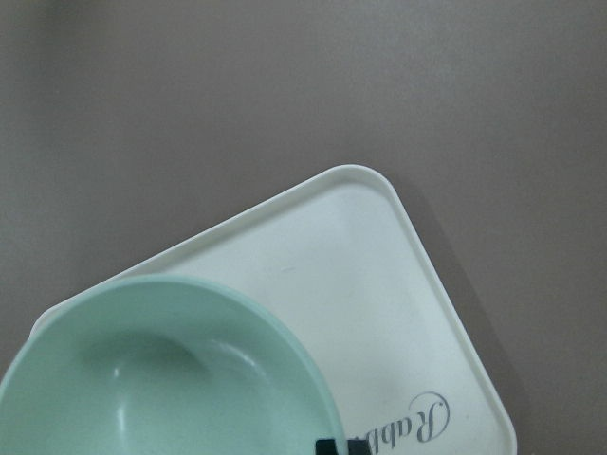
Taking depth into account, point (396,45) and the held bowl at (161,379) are 263 mm apart.
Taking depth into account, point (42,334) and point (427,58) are 288 mm apart.
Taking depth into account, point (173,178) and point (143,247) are 58 mm apart.
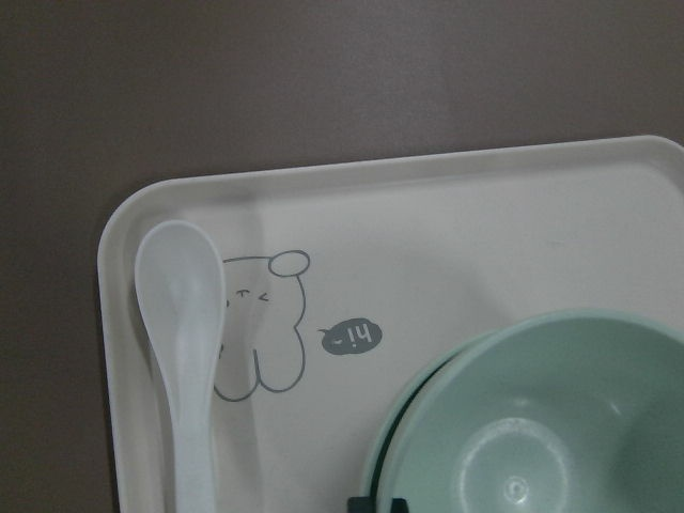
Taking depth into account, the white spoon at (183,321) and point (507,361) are 130 mm apart.
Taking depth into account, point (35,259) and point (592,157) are 275 mm apart.
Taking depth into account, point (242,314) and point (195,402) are 43 mm apart.
